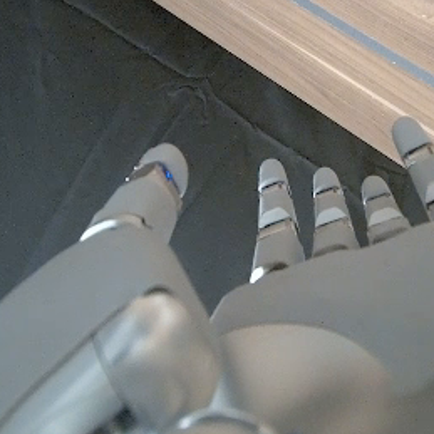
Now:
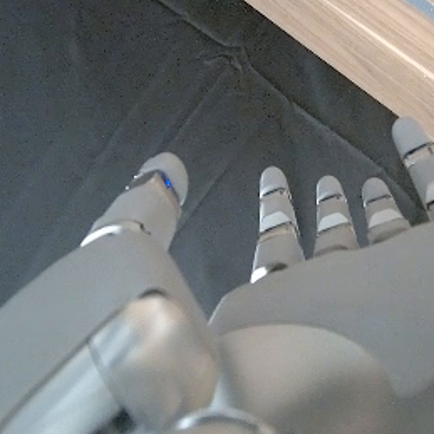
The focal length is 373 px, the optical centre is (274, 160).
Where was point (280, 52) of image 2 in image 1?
[242, 82]
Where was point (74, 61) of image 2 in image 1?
[37, 101]
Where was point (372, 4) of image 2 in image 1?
[320, 37]
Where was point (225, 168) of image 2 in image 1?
[194, 197]
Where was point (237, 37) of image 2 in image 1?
[199, 70]
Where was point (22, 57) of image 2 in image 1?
out of view
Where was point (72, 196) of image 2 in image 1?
[39, 237]
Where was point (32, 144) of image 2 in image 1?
out of view
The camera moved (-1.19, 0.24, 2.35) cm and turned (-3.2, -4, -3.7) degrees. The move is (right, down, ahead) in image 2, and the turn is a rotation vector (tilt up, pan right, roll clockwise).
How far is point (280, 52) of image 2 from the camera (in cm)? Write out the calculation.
Match in image 1: (242, 82)
Lens distortion: small, but non-square pixels can throw off triangulation
Estimated depth ≈ 66.0 cm
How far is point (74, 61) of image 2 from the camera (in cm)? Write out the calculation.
Match in image 1: (37, 101)
Lens distortion: small, but non-square pixels can throw off triangulation
Estimated depth ≈ 69.0 cm
